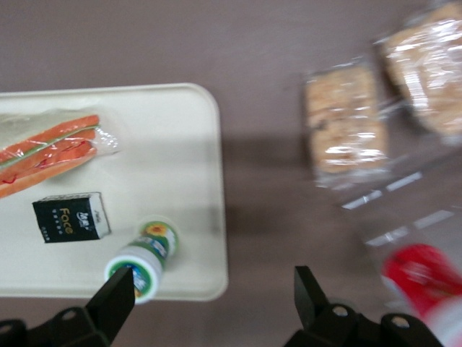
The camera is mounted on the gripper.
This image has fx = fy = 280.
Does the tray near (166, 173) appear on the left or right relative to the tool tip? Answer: Left
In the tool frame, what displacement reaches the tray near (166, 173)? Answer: 7.1 cm left, then 3.2 cm up, then 17.9 cm forward
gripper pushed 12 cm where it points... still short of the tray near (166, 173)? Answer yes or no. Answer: Yes
